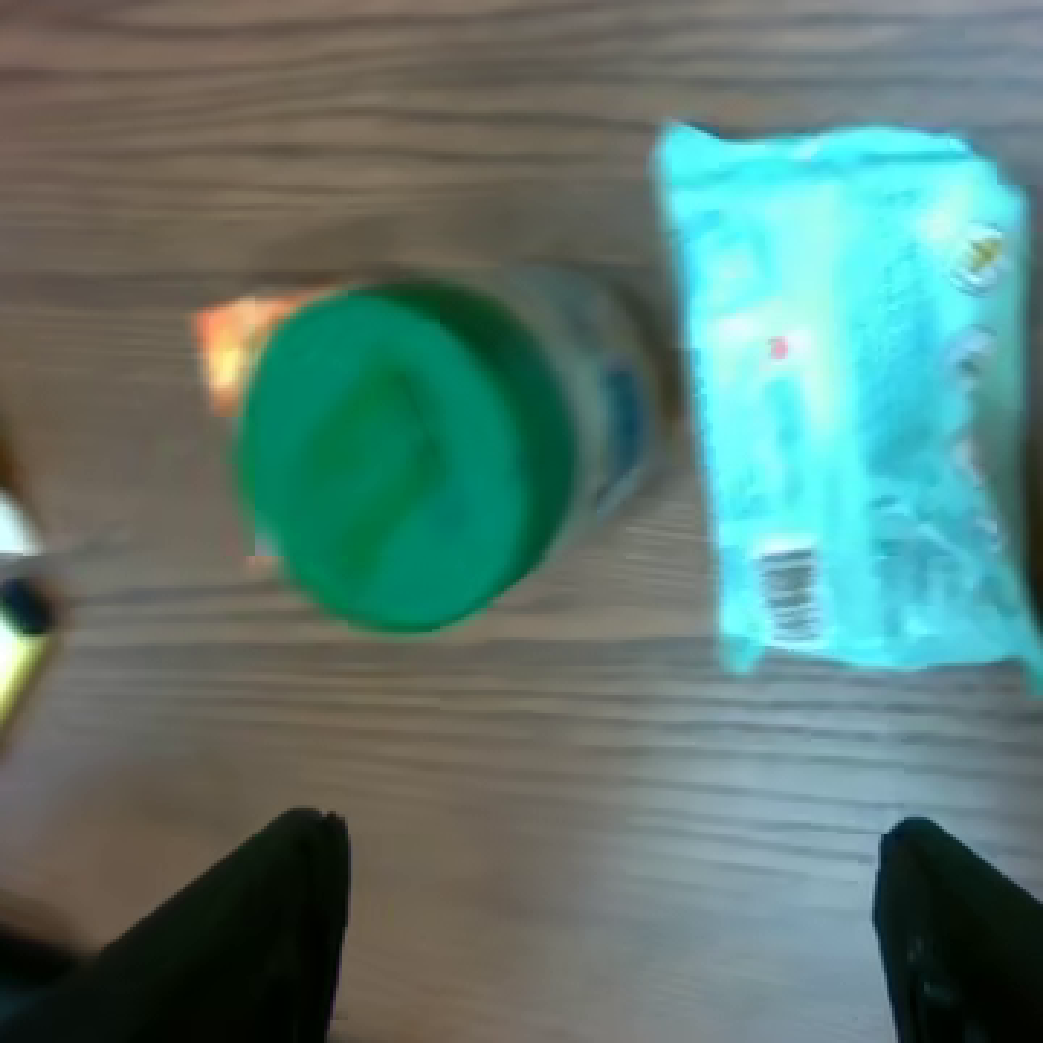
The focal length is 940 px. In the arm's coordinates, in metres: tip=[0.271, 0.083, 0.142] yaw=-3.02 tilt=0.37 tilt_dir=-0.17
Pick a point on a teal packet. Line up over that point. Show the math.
Teal packet: pixel (861, 407)
Where the gripper would land: (817, 513)
Gap right in the image ≈ 0.008 m
Gap up in the image ≈ 0.024 m
Image right, in the arm's axes = (cos(yaw), sin(yaw)) = (cos(-3.02), sin(-3.02)) = (-0.993, -0.121)
Image up, in the arm's axes = (-sin(yaw), cos(yaw)) = (0.121, -0.993)
Move = gap right × image right + gap up × image up = 0.008 × (-0.993, -0.121) + 0.024 × (0.121, -0.993) = (-0.005, -0.025) m
Goal = tip + move = (0.271, 0.083) + (-0.005, -0.025) = (0.266, 0.058) m
Length of the move = √((-0.005)² + (-0.025)²) = 0.025 m
Lined up to begin with (within 0.02 m)? 0.025 ≥ 0.02, so no
